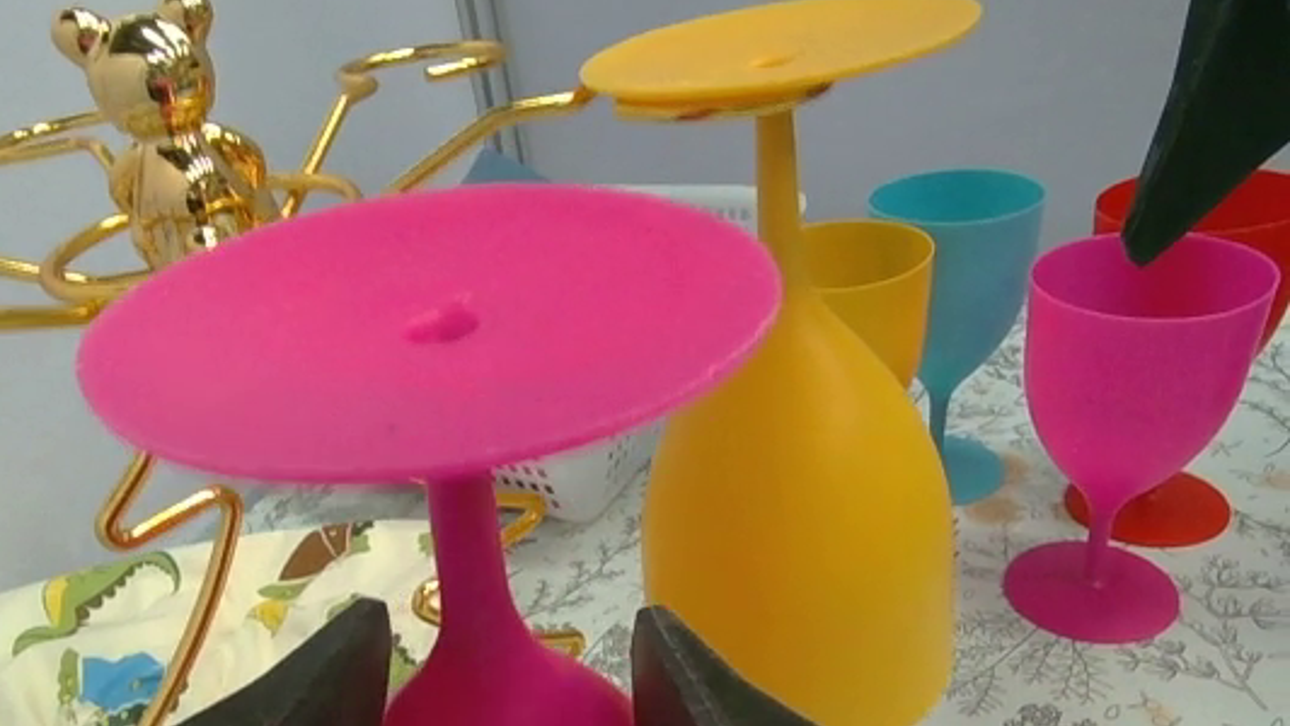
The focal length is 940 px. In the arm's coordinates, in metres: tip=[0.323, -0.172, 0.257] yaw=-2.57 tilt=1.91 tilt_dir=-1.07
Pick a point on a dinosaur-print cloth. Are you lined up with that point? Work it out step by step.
Dinosaur-print cloth: at (27, 686)
Spot straight below the gripper: (497, 624)
Gap right in the image ~ -0.272 m
Gap up in the image ~ 0.228 m, ignoring height (the point only appears below the landing spot because of the viewpoint)
Image right, in the arm's axes = (cos(yaw), sin(yaw)) = (cos(-2.57), sin(-2.57)) = (-0.841, -0.541)
Image up, in the arm's axes = (-sin(yaw), cos(yaw)) = (0.541, -0.841)
Move = gap right * image right + gap up * image up = -0.272 * (-0.841, -0.541) + 0.228 * (0.541, -0.841) = (0.352, -0.045) m
Goal = tip + move = (0.323, -0.172) + (0.352, -0.045) = (0.675, -0.217) m
Distance to move = sqrt(0.352**2 + (-0.045)**2) = 0.355 m
Lined up (within 0.02 m)? 0.355 >= 0.02, so no
